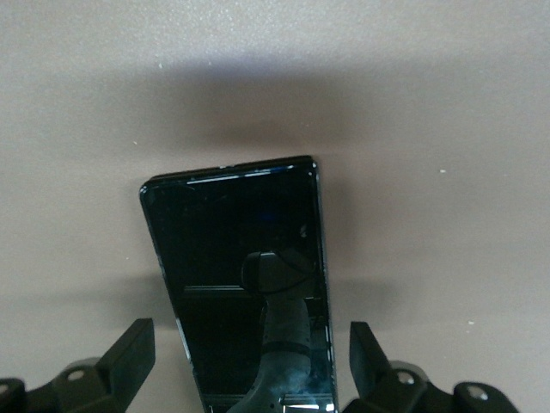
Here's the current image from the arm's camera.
Vertical gripper aim correction toward the phone at (233, 249) (wrist cam): up
